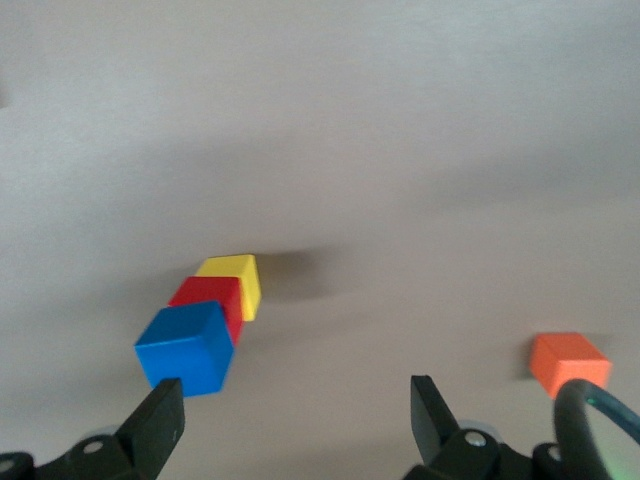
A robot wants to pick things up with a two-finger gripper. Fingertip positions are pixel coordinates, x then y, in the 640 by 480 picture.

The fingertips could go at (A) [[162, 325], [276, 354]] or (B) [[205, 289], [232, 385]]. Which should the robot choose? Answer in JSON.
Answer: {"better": "B", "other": "finger_hits_object"}

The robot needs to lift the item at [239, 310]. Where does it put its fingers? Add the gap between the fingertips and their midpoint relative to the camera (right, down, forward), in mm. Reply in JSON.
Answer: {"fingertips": [[134, 320], [244, 366]], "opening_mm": 89, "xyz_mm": [-99, 77, 290]}

